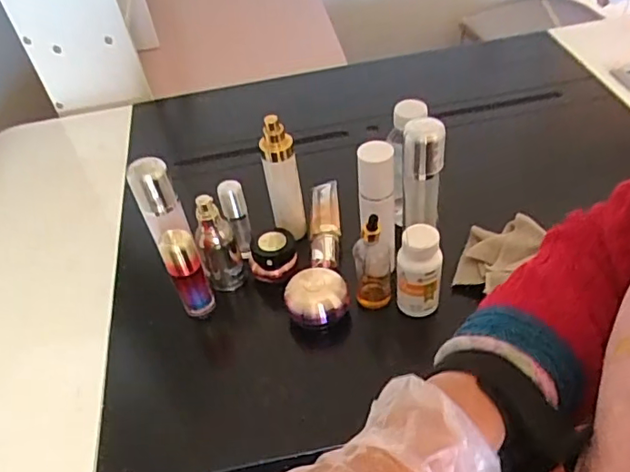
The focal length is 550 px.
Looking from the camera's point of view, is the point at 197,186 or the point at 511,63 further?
the point at 511,63

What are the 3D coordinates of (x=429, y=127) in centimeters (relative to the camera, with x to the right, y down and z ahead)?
(12.5, -11.5, 61.2)

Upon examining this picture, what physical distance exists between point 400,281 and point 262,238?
0.19 m

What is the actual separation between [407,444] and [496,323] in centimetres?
9.5

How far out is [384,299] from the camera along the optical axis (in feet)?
2.27

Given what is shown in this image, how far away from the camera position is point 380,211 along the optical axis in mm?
637

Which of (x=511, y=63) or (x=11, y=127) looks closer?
(x=11, y=127)

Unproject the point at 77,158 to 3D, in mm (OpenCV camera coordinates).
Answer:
(-473, -150, 1146)

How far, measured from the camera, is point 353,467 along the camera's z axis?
0.24 m

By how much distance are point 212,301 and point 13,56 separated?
0.67 metres

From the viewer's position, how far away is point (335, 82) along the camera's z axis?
117.1 centimetres

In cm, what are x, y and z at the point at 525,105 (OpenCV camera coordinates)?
(38.9, -23.5, 104.0)

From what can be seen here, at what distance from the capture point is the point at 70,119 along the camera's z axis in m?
1.12

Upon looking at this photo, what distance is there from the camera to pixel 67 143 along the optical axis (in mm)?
1127

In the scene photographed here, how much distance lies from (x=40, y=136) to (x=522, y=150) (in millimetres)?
936

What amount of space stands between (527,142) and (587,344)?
87.2 centimetres

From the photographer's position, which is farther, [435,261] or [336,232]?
[336,232]

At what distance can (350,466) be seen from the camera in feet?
0.80

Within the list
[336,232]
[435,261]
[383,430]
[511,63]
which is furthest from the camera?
[511,63]

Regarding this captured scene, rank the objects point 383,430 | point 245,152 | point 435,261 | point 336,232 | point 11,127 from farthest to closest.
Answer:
point 11,127 → point 245,152 → point 336,232 → point 435,261 → point 383,430

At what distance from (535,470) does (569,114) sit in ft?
3.12

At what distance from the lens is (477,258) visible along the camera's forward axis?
709 mm

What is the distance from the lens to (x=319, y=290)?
0.66 m
